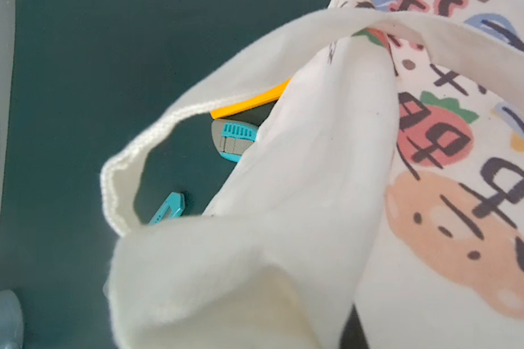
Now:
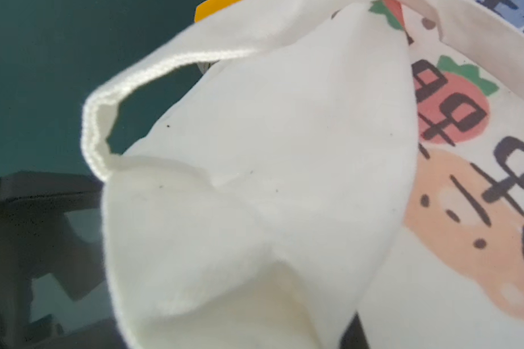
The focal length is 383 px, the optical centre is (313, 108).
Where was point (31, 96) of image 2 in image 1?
[61, 176]
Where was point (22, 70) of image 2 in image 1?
[53, 153]
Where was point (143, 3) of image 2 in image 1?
[160, 88]
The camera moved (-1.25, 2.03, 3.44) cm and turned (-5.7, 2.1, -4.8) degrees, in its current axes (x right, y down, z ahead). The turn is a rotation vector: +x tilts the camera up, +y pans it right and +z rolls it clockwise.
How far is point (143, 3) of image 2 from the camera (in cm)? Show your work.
Match in image 1: (160, 88)
Lens distortion: small, but non-square pixels can throw off triangulation
Depth ≈ 39.3 cm
